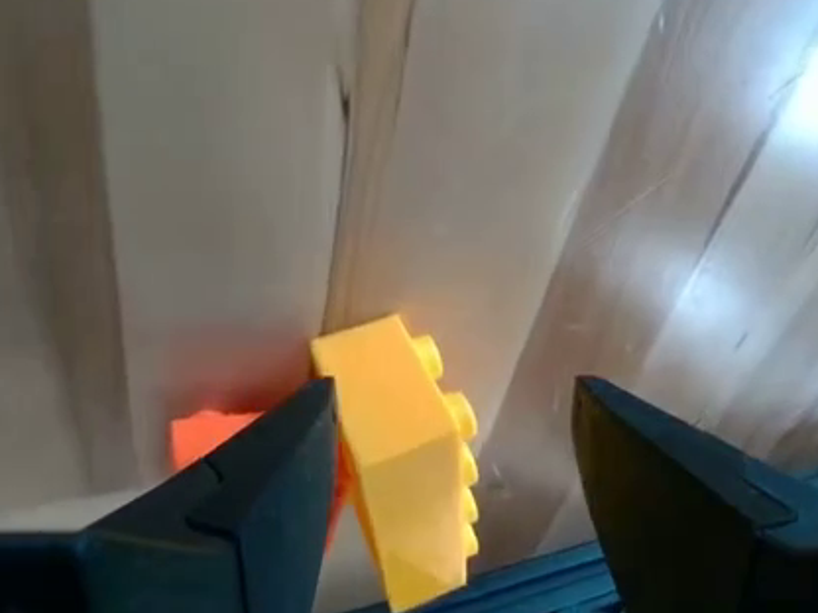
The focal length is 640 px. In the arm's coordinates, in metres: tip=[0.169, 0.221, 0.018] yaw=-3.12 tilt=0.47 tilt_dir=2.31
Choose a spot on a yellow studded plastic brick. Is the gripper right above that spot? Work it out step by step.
Yellow studded plastic brick: pixel (409, 423)
Going straight down, the gripper lands at: (411, 302)
Error right in the picture: about -0.009 m
Error up in the picture: about -0.007 m
Picture right, in the arm's axes = (cos(yaw), sin(yaw)) = (cos(-3.12), sin(-3.12)) = (-1.000, -0.022)
Picture up, in the arm's axes = (-sin(yaw), cos(yaw)) = (0.022, -1.000)
Move = error right * picture right + error up * picture up = -0.009 * (-1.000, -0.022) + (-0.007) * (0.022, -1.000) = (0.009, 0.007) m
New position = tip + move = (0.169, 0.221) + (0.009, 0.007) = (0.178, 0.228) m
Length of the move = sqrt(0.009^2 + 0.007^2) = 0.011 m
Lined up (within 0.02 m)? 0.011 < 0.02, so yes
